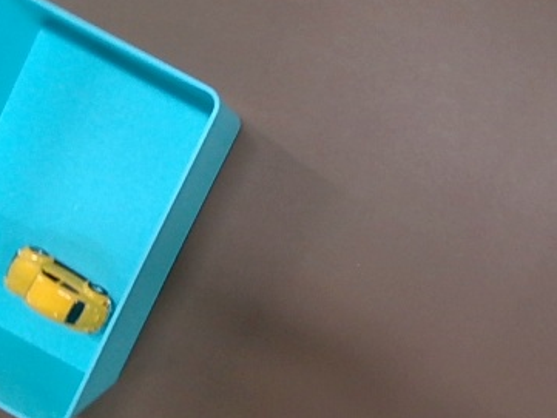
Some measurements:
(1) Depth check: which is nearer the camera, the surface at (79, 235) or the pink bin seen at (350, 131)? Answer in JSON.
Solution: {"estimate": null}
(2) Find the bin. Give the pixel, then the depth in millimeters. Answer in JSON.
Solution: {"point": [99, 33], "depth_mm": 527}
